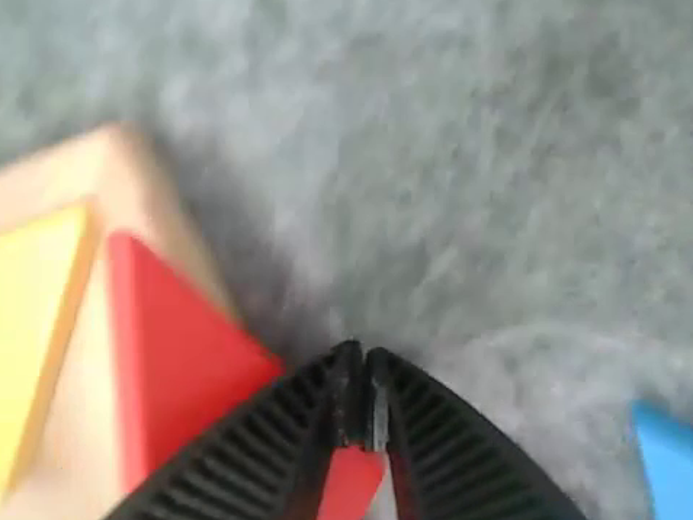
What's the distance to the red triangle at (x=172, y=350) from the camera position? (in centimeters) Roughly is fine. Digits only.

11

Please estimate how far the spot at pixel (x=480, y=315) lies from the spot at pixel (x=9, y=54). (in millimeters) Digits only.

92

